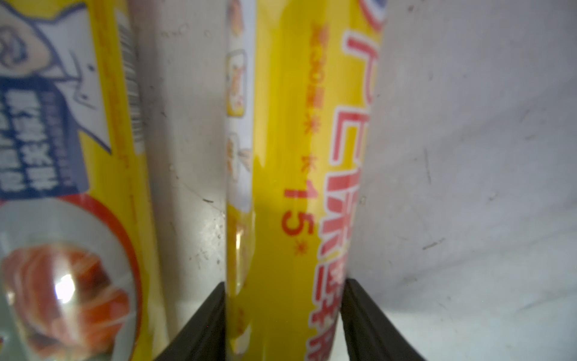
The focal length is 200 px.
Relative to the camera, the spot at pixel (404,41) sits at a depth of 0.070 metres.
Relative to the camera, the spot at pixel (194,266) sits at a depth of 0.099 metres.
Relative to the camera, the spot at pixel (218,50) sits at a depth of 0.074 metres.
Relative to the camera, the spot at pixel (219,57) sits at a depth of 0.074 metres.
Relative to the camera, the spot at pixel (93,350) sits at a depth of 0.064 metres.
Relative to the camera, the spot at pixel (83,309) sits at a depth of 0.061 metres.
